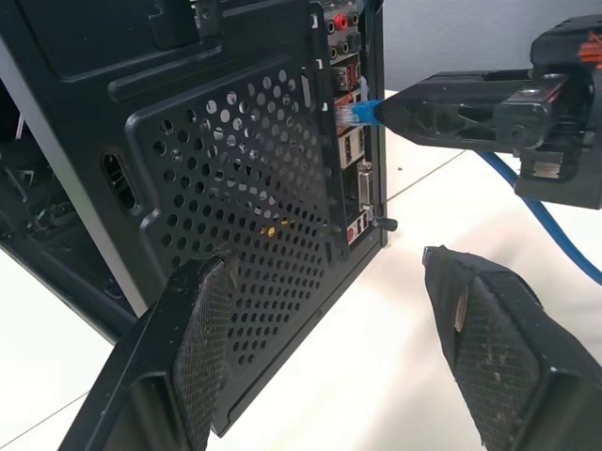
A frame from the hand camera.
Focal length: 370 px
1. Which is more close to camera, the surface at 42,255 or the surface at 207,27?
the surface at 207,27
2. Identify the one closer to the camera: the surface at 349,155 or the surface at 160,45.
the surface at 160,45
3. What is the depth value of the surface at 134,141?
11.7 centimeters
4. At what distance from the camera does the surface at 65,43 appear?
9.8 centimeters
